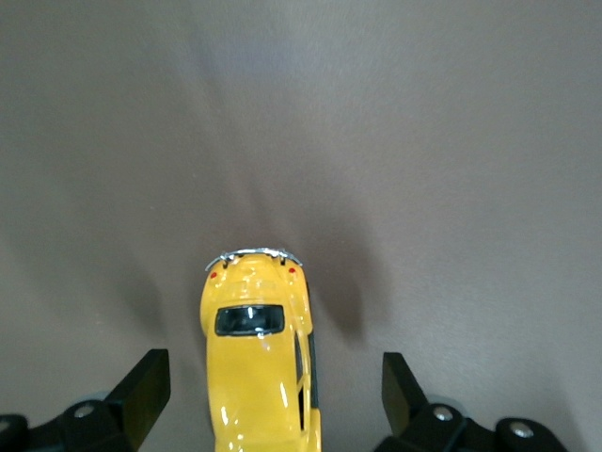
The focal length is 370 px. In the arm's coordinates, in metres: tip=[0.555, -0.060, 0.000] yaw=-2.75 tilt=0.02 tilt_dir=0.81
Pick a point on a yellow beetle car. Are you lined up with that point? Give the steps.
Yellow beetle car: pixel (256, 314)
Going straight down, the gripper lands at: (279, 360)
Gap right in the image ≈ -0.005 m
Gap up in the image ≈ 0.031 m
Image right, in the arm's axes = (cos(yaw), sin(yaw)) = (cos(-2.75), sin(-2.75)) = (-0.924, -0.382)
Image up, in the arm's axes = (-sin(yaw), cos(yaw)) = (0.382, -0.924)
Move = gap right * image right + gap up * image up = -0.005 * (-0.924, -0.382) + 0.031 * (0.382, -0.924) = (0.016, -0.027) m
Target = tip + move = (0.555, -0.060) + (0.016, -0.027) = (0.571, -0.087) m
Length of the move = sqrt(0.016^2 + (-0.027)^2) = 0.031 m
Lined up (within 0.02 m)? 0.031 >= 0.02, so no
